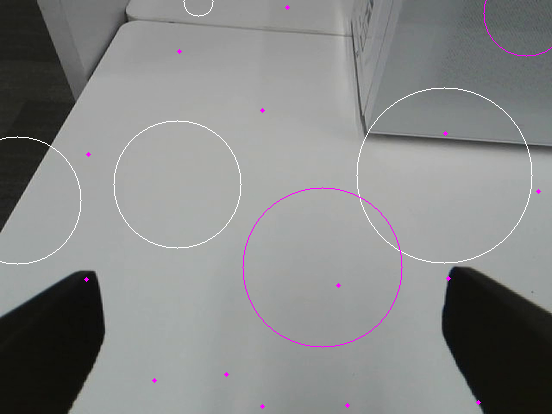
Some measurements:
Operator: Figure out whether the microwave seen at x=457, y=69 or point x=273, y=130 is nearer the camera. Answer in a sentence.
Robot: I'd say the microwave seen at x=457, y=69.
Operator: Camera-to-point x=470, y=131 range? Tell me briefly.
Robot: Estimated at 50.1 cm.
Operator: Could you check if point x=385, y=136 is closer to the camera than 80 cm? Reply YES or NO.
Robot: YES
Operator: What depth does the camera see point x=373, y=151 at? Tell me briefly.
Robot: Maybe 50.4 cm.
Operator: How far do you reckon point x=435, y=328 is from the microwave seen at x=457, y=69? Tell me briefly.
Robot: Best guess: 25.8 cm.
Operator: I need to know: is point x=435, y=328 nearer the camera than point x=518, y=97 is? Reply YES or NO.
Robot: YES
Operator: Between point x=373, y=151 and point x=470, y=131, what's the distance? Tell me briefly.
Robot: Straight line: 11.5 cm.
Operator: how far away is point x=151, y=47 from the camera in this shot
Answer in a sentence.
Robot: It's roughly 63.5 cm from the lens.
